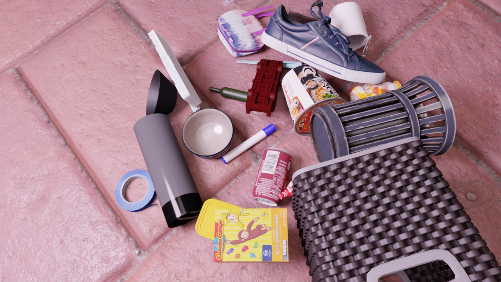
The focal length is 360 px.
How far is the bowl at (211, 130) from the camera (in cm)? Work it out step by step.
Edge pixels: (181, 132), (233, 132)
Actual span across the line of sight: about 11.8 cm
Apparent span = 233 - 181 = 52 px
Depth = focal length * actual span / apparent span = 360 * 11.8 / 52 = 81.7 cm
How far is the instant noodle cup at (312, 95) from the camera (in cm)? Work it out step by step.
Edge pixels: (297, 66), (332, 105)
Actual span across the line of sight: about 11.8 cm
Apparent span = sqrt((332 - 297)^2 + (105 - 66)^2) = 52 px
Depth = focal length * actual span / apparent span = 360 * 11.8 / 52 = 81.7 cm
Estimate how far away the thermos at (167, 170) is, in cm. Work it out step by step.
Edge pixels: (148, 114), (188, 222)
Actual span across the line of sight: about 24.9 cm
Apparent span = sqrt((188 - 148)^2 + (222 - 114)^2) = 115 px
Depth = focal length * actual span / apparent span = 360 * 24.9 / 115 = 77.9 cm
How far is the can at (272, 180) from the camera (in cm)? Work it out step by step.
Edge pixels: (280, 149), (264, 204)
Actual span across the line of sight: about 12.2 cm
Apparent span = sqrt((280 - 264)^2 + (204 - 149)^2) = 57 px
Depth = focal length * actual span / apparent span = 360 * 12.2 / 57 = 77.1 cm
